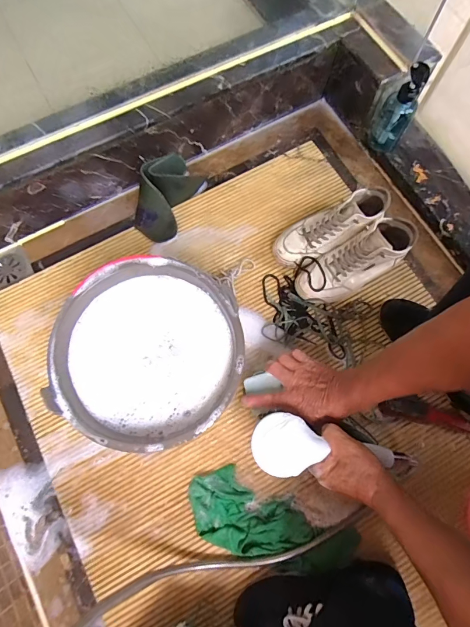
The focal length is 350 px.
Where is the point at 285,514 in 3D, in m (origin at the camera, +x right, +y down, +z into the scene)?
(0.087, 0.345, 0.601)

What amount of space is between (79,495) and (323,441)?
0.455 metres

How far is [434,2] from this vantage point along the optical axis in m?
0.936

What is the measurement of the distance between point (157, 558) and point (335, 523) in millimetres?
313

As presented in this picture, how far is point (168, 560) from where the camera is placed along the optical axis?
600mm

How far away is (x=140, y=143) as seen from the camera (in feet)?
2.349

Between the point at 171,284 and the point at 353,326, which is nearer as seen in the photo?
the point at 171,284

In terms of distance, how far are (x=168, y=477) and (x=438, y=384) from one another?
1.575 ft

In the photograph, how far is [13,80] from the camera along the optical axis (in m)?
0.969

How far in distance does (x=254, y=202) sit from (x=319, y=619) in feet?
2.454

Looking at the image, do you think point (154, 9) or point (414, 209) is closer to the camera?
point (414, 209)

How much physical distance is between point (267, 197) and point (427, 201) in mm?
345

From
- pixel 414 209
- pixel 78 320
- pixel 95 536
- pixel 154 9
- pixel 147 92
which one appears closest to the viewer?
pixel 78 320

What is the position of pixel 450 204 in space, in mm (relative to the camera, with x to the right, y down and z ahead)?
(482, -245, 780)

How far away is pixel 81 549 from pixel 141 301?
448 millimetres

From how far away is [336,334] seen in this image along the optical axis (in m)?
0.695

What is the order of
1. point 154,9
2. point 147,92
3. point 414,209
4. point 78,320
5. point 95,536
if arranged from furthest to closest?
point 154,9
point 414,209
point 147,92
point 95,536
point 78,320

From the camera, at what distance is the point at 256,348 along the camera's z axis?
686mm

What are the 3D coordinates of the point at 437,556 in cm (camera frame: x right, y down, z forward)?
(20.2, 24.2, 34.8)

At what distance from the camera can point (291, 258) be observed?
28.02 inches

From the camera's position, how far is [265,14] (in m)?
0.971

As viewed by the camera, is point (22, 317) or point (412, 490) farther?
point (22, 317)

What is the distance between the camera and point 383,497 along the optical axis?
1.409ft
